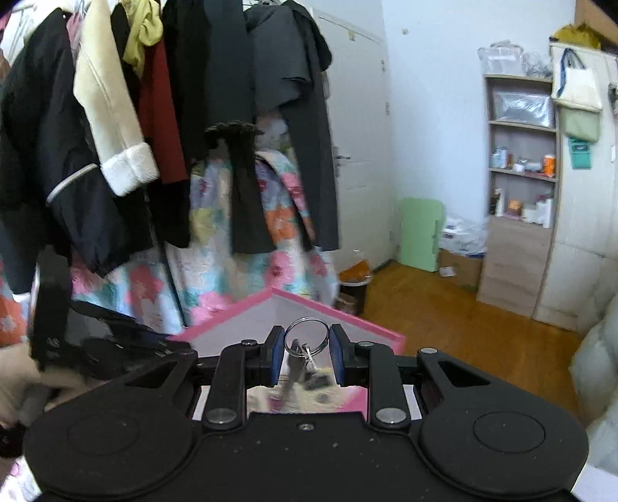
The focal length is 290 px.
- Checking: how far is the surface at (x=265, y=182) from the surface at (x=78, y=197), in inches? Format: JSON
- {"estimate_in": 28.6}
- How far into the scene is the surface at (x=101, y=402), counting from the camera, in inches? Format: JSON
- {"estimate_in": 2.0}
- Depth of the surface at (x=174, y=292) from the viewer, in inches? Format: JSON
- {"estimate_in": 32.7}
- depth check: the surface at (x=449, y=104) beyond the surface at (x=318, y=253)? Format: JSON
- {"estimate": true}
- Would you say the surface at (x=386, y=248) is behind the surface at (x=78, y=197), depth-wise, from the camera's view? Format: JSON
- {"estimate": true}
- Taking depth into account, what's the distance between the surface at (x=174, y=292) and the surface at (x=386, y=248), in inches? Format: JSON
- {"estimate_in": 75.3}
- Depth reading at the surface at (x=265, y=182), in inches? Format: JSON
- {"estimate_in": 41.5}
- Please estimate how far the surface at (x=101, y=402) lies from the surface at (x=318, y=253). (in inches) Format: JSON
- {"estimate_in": 46.5}
